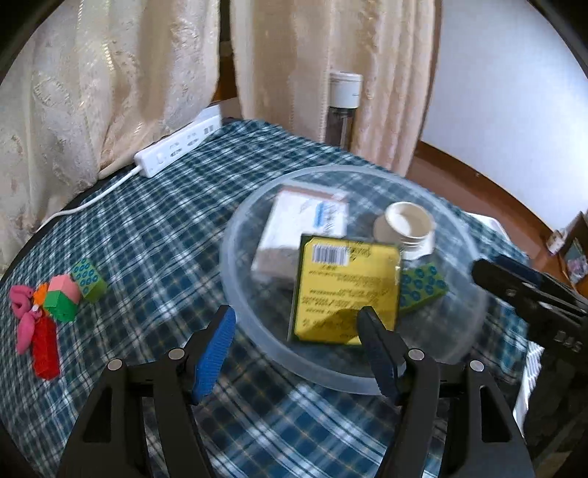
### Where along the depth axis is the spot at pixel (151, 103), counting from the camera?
The distance between the lens and the spot at pixel (151, 103) is 26.6 centimetres.

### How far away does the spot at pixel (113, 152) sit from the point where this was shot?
The spot at pixel (113, 152) is at a depth of 28.2 centimetres.

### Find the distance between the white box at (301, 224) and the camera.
From the viewpoint of this photo, the white box at (301, 224) is 18.6 centimetres away.

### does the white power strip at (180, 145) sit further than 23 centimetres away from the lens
yes

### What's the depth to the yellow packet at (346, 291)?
Measured from the camera, the yellow packet at (346, 291) is 12.3 centimetres away.

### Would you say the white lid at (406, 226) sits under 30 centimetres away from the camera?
yes

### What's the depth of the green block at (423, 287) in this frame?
The depth of the green block at (423, 287) is 15.8 centimetres.

